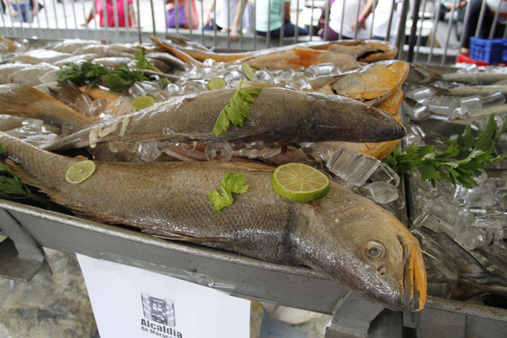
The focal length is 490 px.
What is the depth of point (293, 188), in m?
0.454
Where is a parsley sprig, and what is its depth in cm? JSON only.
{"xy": [100, 75], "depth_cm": 73.6}
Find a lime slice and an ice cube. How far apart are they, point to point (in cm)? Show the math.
Lime slice: pixel (300, 182), depth ≈ 46.2 cm
Ice cube: pixel (352, 166), depth ≈ 50.7 cm
Gap across the image ≈ 6.0 cm
Depth gap = 50.7 − 46.2 = 4.5 cm
Total distance = √(gap across the image² + depth gap²) = √(6.0² + 4.5²) = 7.5 cm
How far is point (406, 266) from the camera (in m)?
0.394
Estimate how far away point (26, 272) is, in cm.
54.9
